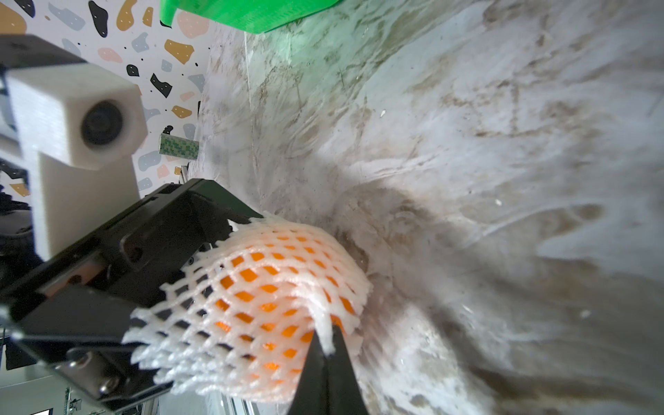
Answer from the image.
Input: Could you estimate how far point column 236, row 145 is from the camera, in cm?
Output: around 32.1 centimeters
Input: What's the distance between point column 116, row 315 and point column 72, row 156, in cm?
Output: around 5.8 centimeters
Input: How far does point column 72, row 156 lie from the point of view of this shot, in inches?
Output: around 3.4 inches
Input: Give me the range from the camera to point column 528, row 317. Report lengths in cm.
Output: around 8.3 centimeters
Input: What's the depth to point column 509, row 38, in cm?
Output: around 9.4 centimeters
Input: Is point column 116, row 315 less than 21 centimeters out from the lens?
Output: yep
